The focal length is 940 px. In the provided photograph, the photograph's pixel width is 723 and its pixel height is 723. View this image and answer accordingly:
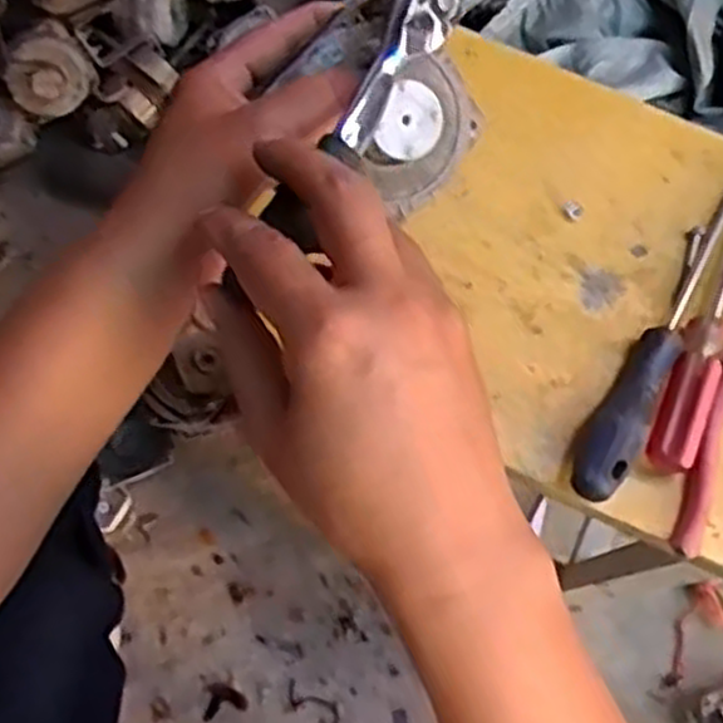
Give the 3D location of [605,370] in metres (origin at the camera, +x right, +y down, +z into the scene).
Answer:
(0.131, 0.005, 0.508)

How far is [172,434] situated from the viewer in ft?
2.927

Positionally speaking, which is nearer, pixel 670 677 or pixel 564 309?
pixel 564 309

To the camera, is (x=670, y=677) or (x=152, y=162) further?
(x=670, y=677)

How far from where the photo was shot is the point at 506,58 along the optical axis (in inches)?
21.90

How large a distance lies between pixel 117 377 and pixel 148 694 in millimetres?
578

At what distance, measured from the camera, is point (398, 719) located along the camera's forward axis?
2.844ft

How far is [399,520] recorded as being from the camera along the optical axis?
0.286m

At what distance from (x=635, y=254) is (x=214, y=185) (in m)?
0.264

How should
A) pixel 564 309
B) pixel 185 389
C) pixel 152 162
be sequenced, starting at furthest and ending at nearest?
pixel 185 389 > pixel 564 309 > pixel 152 162

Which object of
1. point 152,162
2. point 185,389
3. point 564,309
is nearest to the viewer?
point 152,162

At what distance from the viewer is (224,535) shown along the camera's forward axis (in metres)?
0.915

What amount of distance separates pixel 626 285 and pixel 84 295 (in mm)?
299

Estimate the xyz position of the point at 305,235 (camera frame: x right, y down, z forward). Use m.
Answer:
(-0.021, -0.047, 0.348)

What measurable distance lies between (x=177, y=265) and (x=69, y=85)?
2.121 ft

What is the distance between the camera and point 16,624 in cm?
42.3

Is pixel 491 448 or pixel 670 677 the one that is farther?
pixel 670 677

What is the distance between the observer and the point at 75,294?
359mm

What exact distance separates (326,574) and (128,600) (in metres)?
0.192

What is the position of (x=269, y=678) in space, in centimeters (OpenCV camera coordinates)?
(-8.4, 29.0, 86.2)

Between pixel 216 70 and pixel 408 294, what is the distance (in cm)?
15.7

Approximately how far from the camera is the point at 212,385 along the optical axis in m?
0.864

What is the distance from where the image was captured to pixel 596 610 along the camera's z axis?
2.811ft
